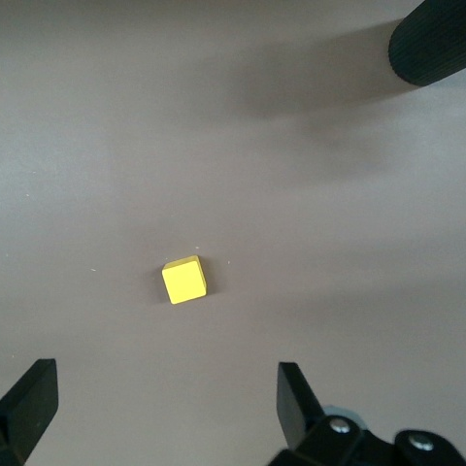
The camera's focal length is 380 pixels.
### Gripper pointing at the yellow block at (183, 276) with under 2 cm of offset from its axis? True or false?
false

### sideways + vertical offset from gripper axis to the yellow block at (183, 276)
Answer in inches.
It's 0.1 in to the left and 1.3 in down in the gripper's frame.

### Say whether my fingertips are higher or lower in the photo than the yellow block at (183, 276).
In the photo, the fingertips appear lower than the yellow block at (183, 276).

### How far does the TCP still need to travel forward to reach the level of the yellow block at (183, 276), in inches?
The yellow block at (183, 276): 13.1 in.

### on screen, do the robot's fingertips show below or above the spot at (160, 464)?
In the frame, the robot's fingertips are above the spot at (160, 464).

